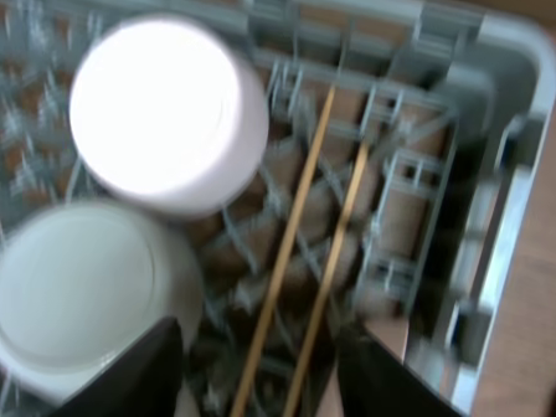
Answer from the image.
For the fingers to point right at the cup at (168,113), the wrist-cam view says move up.
With the gripper as reference, the cup at (168,113) sits to the left.
In this image, the depth of the cup at (168,113) is roughly 21.9 cm.
Measured from the fingertips, the bowl at (81,293) is 13.9 cm away.
The dish rack at (484,119) sits 20.9 cm from the gripper's fingertips.
